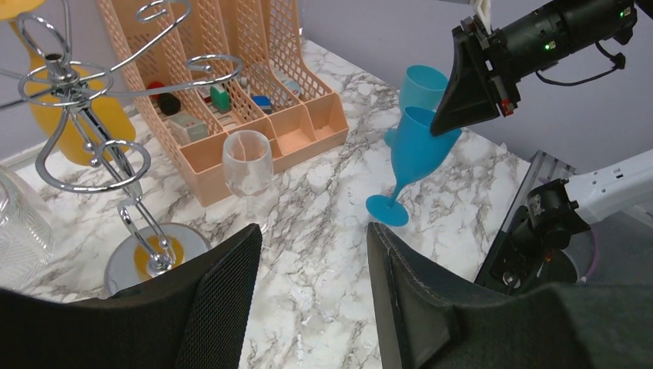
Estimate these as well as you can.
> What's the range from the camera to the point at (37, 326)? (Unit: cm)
3.9 centimetres.
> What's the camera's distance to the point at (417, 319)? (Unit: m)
0.071 metres.
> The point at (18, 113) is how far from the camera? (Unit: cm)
54.5 centimetres.
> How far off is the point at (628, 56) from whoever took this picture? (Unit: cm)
60.8 centimetres.
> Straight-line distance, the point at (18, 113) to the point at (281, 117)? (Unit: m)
0.432 metres.
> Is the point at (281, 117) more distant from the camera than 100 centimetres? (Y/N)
N.
